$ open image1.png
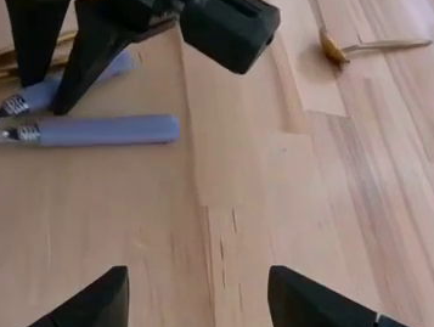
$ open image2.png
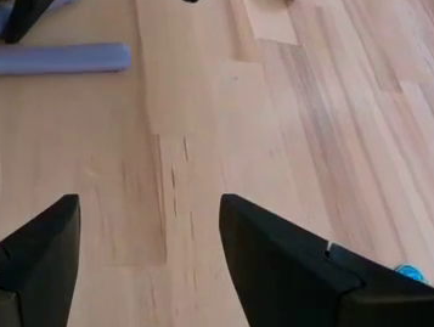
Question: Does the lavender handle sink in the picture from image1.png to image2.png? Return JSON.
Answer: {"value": "no"}

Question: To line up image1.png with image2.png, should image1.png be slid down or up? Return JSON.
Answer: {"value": "up"}

